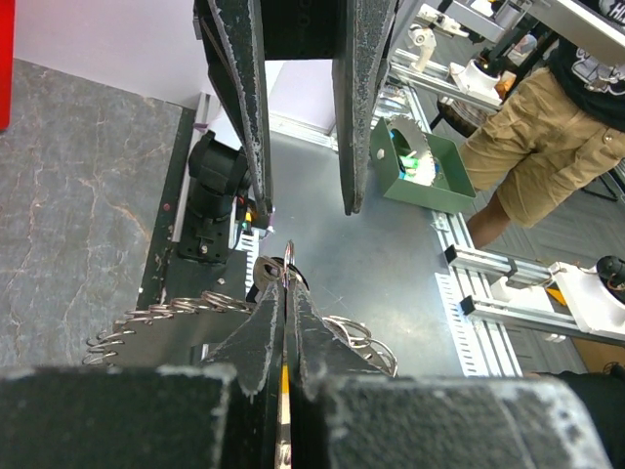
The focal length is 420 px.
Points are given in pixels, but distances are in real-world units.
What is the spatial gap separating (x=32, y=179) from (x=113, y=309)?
0.230 meters

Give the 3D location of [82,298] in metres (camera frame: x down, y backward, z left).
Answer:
(0.077, -0.492, 0.277)

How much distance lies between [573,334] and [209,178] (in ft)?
2.427

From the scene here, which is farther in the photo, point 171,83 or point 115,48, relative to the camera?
point 171,83

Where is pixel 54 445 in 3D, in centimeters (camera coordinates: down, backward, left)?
(1.5, -2.9, 1.8)

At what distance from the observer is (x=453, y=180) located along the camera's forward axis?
0.961 metres

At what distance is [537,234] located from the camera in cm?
262.4

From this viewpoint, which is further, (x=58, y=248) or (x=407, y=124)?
(x=407, y=124)

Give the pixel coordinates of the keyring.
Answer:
[287, 256]

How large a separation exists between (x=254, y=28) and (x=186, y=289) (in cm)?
47.6

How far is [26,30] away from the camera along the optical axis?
69.1 cm

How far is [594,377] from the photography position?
84.4 centimetres

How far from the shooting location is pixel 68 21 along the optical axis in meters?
0.688

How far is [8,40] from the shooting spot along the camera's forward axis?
489 mm

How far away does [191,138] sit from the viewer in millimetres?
746

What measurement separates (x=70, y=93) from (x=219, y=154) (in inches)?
14.09

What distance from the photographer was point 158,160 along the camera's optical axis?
2.228 feet

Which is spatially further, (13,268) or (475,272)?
(475,272)
